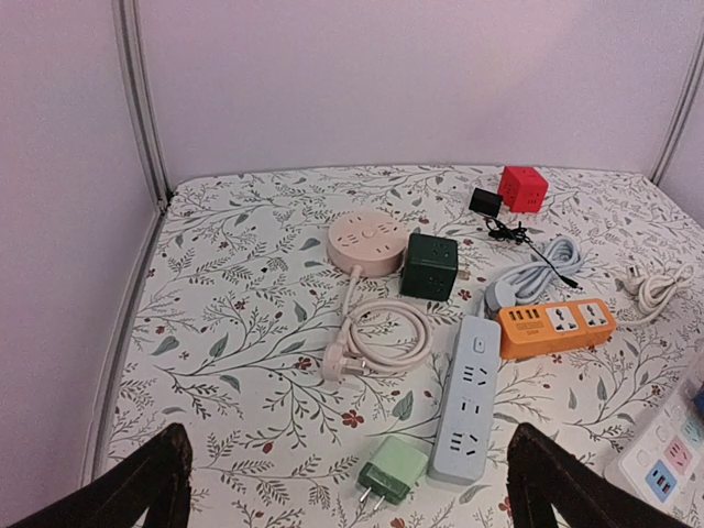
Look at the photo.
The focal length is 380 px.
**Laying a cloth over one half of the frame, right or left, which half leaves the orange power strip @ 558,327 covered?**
right

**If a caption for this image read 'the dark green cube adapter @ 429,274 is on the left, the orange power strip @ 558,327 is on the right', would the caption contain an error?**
no

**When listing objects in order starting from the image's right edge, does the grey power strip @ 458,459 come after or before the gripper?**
before

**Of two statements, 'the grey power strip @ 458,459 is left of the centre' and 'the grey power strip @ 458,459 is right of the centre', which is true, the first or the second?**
the second

